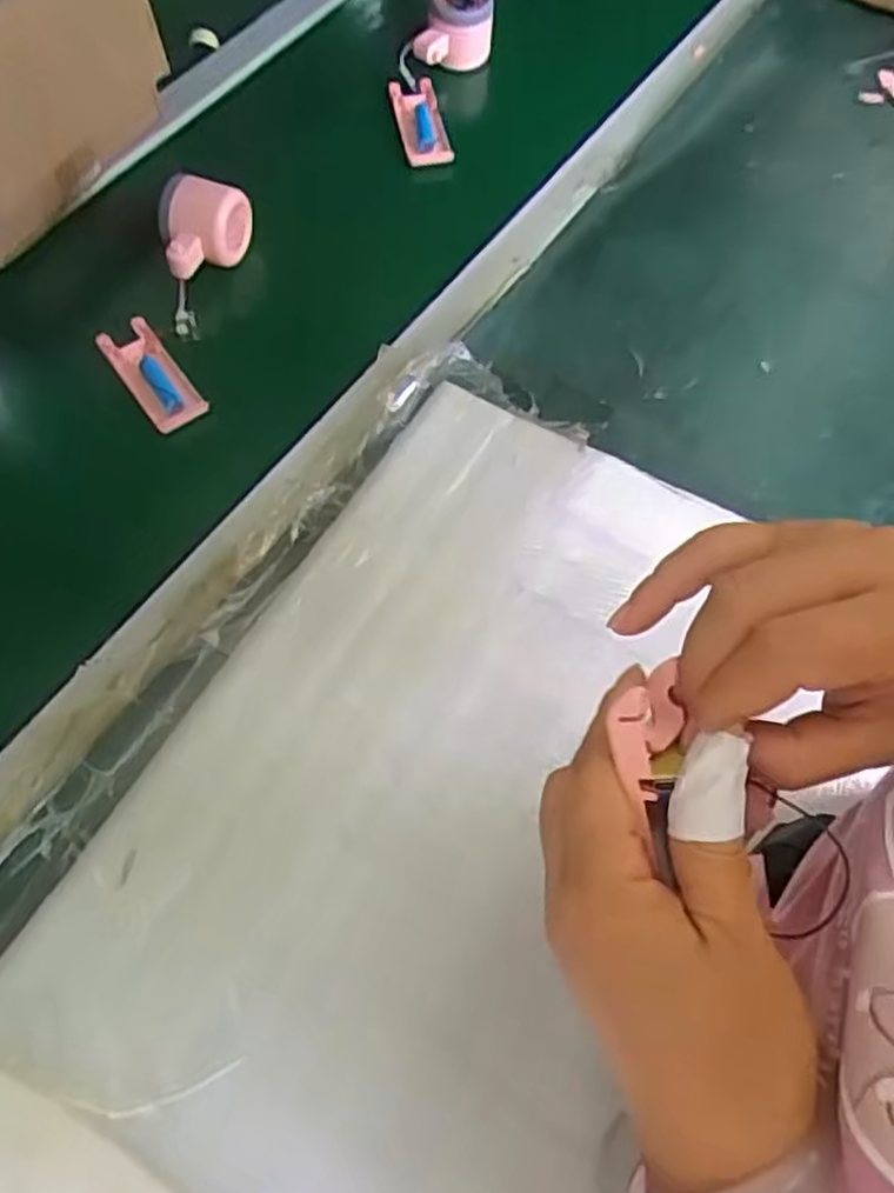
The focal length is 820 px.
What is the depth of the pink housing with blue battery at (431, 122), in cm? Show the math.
Opposite edges: (396, 81), (423, 168)
True size ≈ 8.2 cm
Size in the image = √((423 - 396)² + (168 - 81)²) = 91 px
Depth = focal length · true size / size in the image = 820 · 8.2 / 91 = 73.9 cm
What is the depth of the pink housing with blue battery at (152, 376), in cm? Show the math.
Opposite edges: (103, 333), (176, 431)
True size ≈ 9.1 cm
Size in the image = √((176 - 103)² + (431 - 333)²) = 122 px
Depth = focal length · true size / size in the image = 820 · 9.1 / 122 = 61.2 cm
